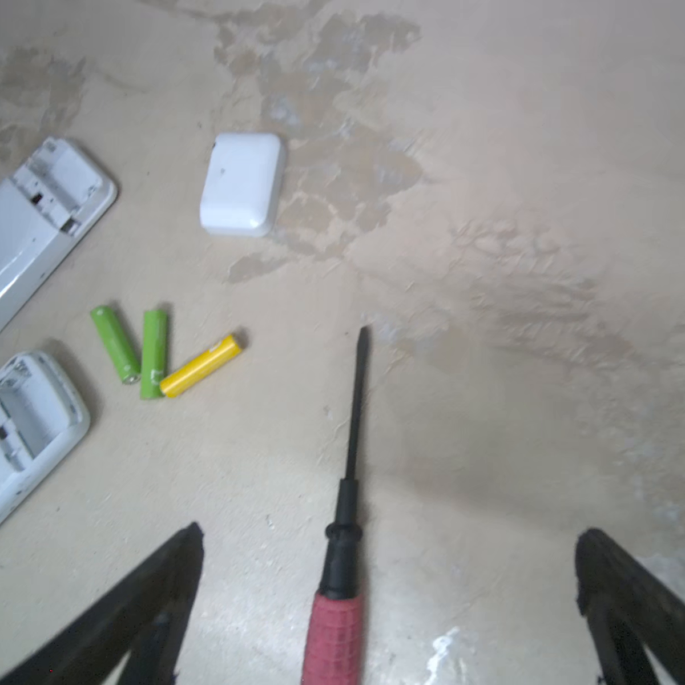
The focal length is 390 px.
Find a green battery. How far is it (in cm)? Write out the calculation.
Position in the image: (112, 336)
Endpoints: (98, 306), (135, 382)
Size in the image = sqrt((135 - 98)**2 + (382 - 306)**2) = 85 px
Actual size ~ 4.4 cm
Depth = focal length * actual size / size in the image = 390 * 4.4 / 85 = 20.2 cm
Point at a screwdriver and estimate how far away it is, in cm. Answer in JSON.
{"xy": [333, 640], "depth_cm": 15.2}
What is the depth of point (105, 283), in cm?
21.8
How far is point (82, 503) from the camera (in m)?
0.195
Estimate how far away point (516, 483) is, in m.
0.170
